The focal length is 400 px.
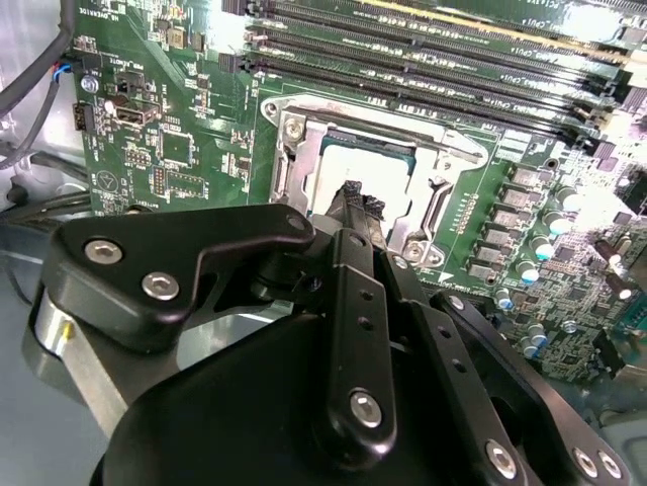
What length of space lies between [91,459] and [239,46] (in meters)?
0.182

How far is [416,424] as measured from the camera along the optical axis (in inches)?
2.87

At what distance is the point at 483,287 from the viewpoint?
21.1cm

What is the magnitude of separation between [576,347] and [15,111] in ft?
1.102

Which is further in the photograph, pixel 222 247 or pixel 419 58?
pixel 419 58

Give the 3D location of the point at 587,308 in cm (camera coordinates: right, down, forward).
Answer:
(13.9, 3.5, 20.8)

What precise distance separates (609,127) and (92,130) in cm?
22.7

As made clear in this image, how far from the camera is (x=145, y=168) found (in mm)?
207

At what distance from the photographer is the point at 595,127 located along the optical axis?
15.1 cm

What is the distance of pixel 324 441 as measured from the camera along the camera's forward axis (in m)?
0.061

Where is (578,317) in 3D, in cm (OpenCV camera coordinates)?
(13.7, 4.1, 21.2)

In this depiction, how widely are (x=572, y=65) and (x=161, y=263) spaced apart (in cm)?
16.3

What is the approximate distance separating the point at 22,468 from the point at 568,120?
0.256 metres

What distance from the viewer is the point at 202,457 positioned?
5.3 cm

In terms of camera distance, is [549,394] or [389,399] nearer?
[389,399]

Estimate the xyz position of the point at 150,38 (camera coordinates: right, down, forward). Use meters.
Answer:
(-0.075, -0.088, 0.173)

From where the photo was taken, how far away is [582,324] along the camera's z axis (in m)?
0.213

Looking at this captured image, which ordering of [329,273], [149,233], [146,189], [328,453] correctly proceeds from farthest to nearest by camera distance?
[146,189] → [329,273] → [149,233] → [328,453]

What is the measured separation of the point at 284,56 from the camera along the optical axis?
6.52 inches

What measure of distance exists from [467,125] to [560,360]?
0.501 ft

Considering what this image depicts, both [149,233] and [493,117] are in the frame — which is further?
[493,117]

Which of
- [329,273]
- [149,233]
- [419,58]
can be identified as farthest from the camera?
[419,58]

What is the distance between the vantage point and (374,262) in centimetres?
12.6
